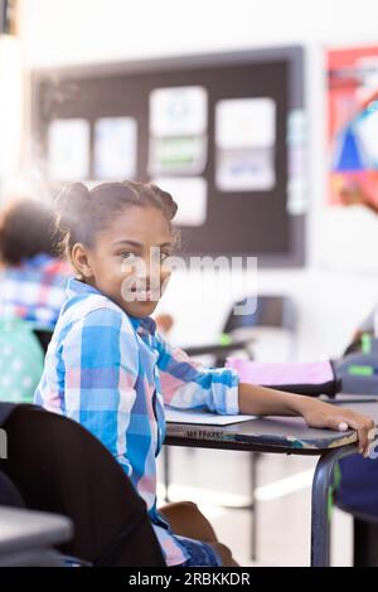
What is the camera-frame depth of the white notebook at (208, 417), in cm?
148.8
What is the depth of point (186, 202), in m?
5.129
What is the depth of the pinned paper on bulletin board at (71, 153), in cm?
541.4
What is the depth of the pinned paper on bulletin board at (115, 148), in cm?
533.2
